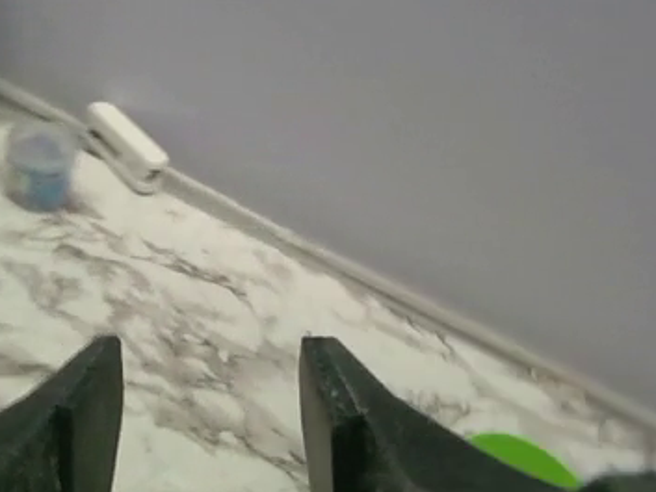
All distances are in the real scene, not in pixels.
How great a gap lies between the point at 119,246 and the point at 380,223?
23.6 centimetres

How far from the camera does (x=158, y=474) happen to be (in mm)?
472

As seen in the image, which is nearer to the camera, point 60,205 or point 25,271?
point 25,271

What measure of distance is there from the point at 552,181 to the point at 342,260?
0.199 m

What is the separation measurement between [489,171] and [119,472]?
1.238ft

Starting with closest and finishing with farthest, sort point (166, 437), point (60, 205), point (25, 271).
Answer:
1. point (166, 437)
2. point (25, 271)
3. point (60, 205)

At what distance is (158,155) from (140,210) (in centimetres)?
5.4

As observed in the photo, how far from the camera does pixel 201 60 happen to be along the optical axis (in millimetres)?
643

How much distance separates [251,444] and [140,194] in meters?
0.271

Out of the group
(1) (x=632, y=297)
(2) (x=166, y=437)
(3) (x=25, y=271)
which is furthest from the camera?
(1) (x=632, y=297)

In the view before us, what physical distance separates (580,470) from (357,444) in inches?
22.77

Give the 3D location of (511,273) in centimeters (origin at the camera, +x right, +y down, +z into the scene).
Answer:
(16.2, 2.5, 67.3)

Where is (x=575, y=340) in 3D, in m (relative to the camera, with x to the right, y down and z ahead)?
(0.223, 0.087, 0.692)

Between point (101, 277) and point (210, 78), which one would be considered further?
point (210, 78)

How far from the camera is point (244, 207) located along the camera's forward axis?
71.2 cm

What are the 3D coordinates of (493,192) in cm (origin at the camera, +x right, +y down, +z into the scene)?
(13.7, -4.5, 63.4)

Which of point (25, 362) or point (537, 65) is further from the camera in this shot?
point (537, 65)

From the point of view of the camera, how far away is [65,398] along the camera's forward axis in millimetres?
103

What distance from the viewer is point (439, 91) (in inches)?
23.61

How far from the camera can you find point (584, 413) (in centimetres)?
66.9

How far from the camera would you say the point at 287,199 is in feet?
2.289

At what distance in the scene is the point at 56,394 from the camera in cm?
10.6

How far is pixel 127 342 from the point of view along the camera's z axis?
53.9cm
